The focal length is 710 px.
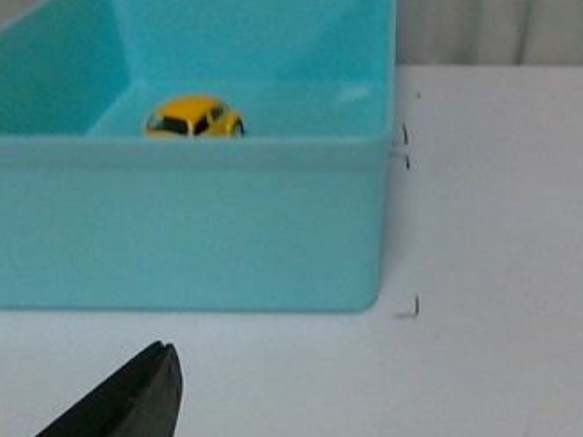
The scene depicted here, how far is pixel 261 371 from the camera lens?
0.347m

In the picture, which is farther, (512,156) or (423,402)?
(512,156)

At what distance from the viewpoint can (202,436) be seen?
0.317 m

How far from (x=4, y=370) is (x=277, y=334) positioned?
0.131 m

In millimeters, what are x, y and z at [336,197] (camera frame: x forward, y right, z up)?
(323, 21, 10)

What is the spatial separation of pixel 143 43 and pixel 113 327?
12.52 inches

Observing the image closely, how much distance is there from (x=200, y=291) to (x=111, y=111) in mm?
278

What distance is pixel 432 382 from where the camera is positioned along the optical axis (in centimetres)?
33.2

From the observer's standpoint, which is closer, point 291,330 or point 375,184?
point 375,184

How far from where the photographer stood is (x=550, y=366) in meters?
0.333

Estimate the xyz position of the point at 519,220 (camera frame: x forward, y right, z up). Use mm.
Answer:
(442, 146, -1)

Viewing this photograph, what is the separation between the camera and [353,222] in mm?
332

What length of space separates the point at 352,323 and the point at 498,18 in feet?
1.136

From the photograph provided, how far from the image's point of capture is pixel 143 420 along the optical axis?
0.298 feet

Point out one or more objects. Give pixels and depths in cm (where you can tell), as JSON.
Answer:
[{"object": "yellow beetle toy", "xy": [195, 116], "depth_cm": 51.0}, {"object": "turquoise bin", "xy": [159, 225]}]

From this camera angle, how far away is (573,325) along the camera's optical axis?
13.98 inches

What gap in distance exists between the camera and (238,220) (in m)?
0.339

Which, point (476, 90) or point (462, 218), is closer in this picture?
point (462, 218)
